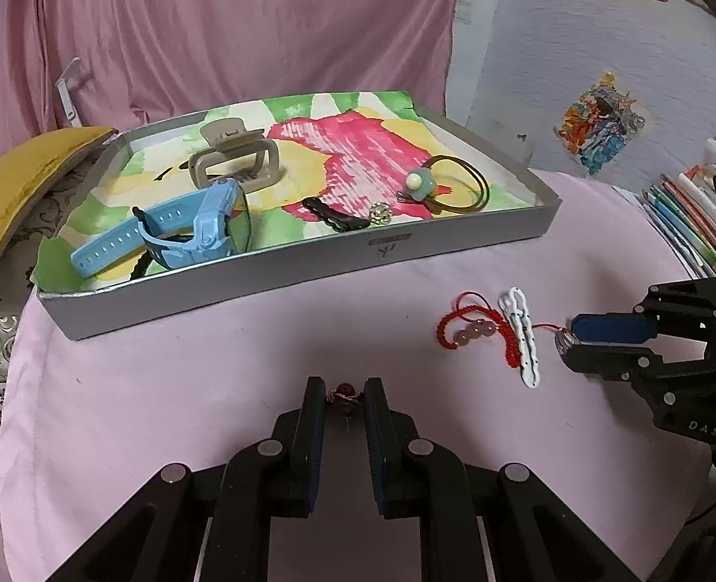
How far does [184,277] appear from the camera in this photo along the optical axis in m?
0.117

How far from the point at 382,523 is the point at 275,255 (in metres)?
0.114

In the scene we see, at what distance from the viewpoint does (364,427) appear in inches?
4.57

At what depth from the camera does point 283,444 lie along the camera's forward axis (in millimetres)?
77

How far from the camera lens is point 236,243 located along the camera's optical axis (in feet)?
0.467

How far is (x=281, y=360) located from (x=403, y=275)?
0.081 m

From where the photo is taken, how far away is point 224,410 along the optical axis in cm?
11.1

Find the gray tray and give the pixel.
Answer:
[296, 278]

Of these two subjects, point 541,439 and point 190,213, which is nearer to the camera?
point 541,439

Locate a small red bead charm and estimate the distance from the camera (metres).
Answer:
[344,392], 0.122 metres

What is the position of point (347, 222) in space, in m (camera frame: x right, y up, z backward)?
(-0.006, 0.041, -0.187)

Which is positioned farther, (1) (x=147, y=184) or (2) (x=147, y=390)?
(1) (x=147, y=184)

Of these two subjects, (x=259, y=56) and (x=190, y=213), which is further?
(x=259, y=56)

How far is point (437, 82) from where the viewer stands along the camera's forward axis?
44.42 inches

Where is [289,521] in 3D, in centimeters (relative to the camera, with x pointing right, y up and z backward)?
(-2.3, -8.0, -8.7)

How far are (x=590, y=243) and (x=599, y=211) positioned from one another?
115 mm

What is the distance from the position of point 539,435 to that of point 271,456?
0.397ft

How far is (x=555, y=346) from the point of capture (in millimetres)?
156

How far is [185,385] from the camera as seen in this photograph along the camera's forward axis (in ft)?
0.378

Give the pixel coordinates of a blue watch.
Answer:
(178, 237)
